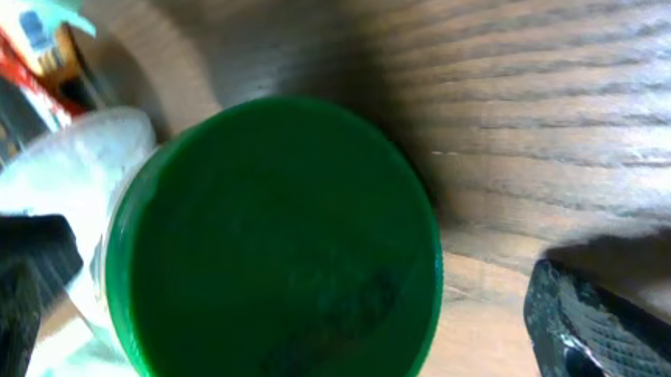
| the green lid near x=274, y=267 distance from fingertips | 0.7 cm. |
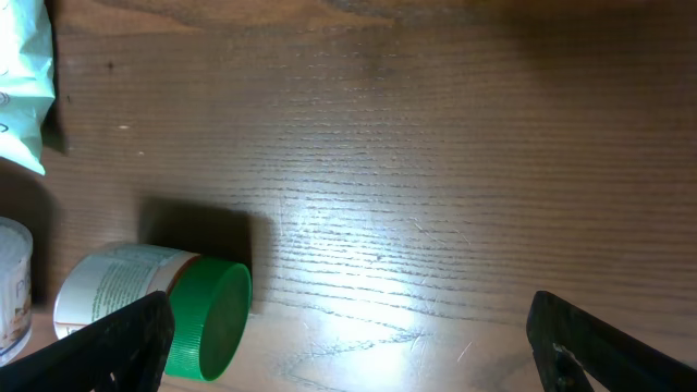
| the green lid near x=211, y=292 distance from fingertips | 11.4 cm. |
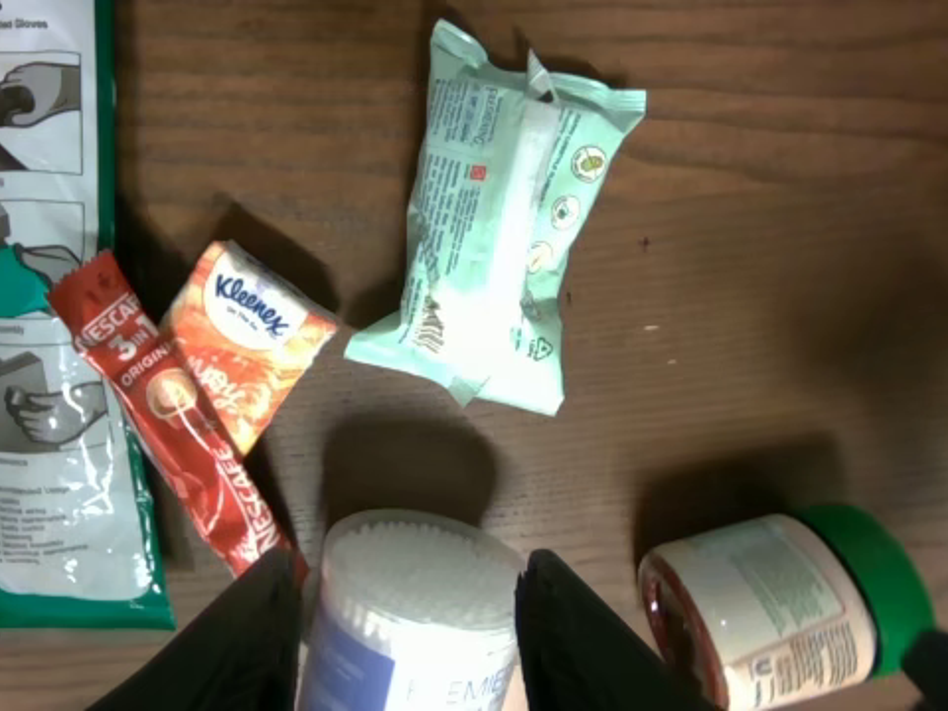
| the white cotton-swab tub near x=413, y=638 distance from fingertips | 12.3 cm. |
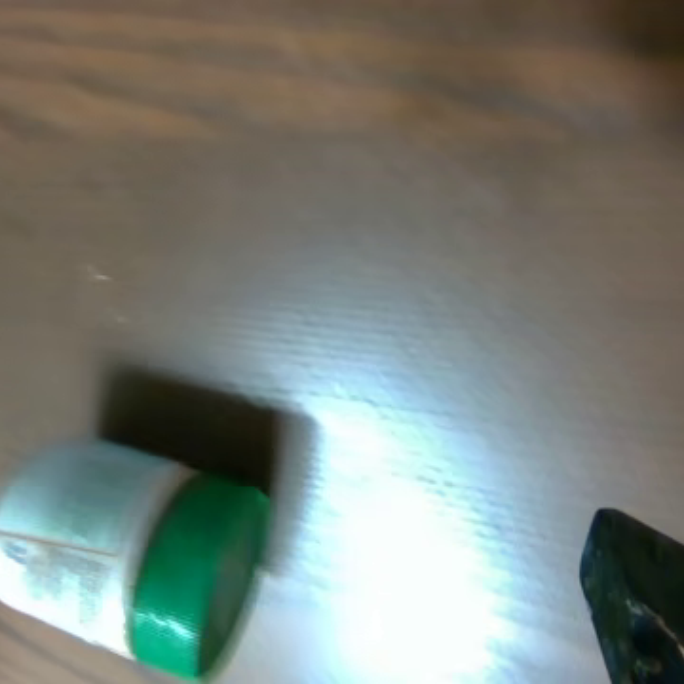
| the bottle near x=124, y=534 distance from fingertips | 11.6 cm. |
